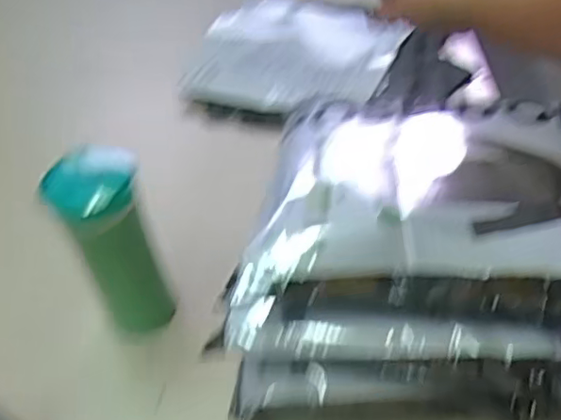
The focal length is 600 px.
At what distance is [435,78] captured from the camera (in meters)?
0.896

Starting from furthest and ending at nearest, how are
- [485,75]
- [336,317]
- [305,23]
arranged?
1. [305,23]
2. [485,75]
3. [336,317]

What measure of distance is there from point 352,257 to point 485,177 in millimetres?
123

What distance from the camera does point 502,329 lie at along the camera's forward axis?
0.423m

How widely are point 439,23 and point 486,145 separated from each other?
25.7cm

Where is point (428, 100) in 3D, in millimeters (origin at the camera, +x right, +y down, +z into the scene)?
(213, -158, 862)

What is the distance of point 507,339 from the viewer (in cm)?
42.0

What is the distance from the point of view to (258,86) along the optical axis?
1.026 m

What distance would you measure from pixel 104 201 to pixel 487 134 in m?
0.314

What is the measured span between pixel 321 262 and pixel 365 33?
706 millimetres

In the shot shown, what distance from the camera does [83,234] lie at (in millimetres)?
502

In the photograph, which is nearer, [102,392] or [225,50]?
[102,392]

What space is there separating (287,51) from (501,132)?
0.544m

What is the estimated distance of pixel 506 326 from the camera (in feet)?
1.385

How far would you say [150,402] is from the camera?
0.554 m

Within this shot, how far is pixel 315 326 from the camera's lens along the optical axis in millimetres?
473

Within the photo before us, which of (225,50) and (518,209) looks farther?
(225,50)

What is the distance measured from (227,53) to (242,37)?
0.132 ft

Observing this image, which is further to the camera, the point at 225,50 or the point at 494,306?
the point at 225,50

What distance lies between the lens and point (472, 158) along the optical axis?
463 mm

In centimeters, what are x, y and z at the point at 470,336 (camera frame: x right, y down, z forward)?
(13.5, 9.0, 42.6)

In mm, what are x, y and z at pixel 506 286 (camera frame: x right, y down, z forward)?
(150, 51, 398)

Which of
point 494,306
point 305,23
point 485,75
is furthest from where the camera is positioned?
point 305,23
